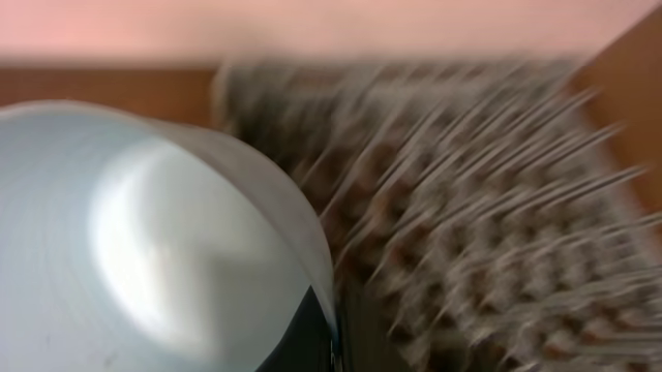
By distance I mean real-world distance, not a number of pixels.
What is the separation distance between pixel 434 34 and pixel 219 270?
16.78 inches

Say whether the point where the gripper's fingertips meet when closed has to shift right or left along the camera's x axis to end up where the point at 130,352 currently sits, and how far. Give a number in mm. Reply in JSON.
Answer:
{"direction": "left", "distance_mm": 71}

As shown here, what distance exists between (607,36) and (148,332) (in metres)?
0.690

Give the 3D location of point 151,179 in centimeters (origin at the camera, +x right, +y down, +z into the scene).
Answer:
(-6.7, -0.2, 12.8)

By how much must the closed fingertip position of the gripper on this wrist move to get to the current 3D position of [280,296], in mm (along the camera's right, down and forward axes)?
(-19, 12, 45)

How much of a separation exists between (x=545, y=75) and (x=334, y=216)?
0.356m

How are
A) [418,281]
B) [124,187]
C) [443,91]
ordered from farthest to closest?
[443,91]
[418,281]
[124,187]

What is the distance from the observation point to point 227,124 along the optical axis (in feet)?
1.242

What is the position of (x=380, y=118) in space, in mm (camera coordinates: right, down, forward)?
(65, -83, 421)

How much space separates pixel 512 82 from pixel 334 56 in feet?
0.809

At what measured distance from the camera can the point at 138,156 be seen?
0.121m

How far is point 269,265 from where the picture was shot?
0.141m

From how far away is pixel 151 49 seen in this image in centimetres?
37.1

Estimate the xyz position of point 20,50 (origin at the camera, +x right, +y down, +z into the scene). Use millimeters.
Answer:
(-318, -139, 344)

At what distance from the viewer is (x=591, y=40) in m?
0.512

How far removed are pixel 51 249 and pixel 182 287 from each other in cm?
4.8

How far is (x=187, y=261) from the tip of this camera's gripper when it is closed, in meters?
0.073

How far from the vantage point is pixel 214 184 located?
0.132 m

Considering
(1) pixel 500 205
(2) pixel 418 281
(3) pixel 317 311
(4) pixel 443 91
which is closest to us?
(3) pixel 317 311

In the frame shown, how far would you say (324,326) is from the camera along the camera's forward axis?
0.068 meters

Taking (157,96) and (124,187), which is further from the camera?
(157,96)

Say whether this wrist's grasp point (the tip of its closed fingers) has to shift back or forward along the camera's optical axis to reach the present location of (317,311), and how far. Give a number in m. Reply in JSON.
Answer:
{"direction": "back", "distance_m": 0.020}

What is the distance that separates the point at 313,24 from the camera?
38.3 cm

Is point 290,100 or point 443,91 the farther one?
point 443,91

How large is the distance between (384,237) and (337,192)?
6.9 centimetres

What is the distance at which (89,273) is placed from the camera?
0.120 meters

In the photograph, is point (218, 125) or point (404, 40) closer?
point (218, 125)
